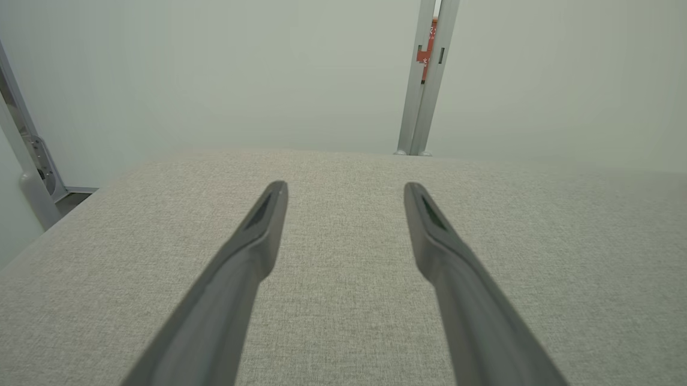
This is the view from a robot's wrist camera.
far object the spot at pixel (502, 239) vs the spot at pixel (422, 120) - The spot at pixel (422, 120)
far object the spot at pixel (529, 231) vs the spot at pixel (262, 374) - The spot at pixel (529, 231)
far object the spot at pixel (83, 328) vs the spot at pixel (234, 283) - The spot at pixel (83, 328)
depth of the spot at pixel (171, 178) - 15 inches
point-to-point distance the spot at pixel (83, 328)–the spot at pixel (262, 374) - 5 inches
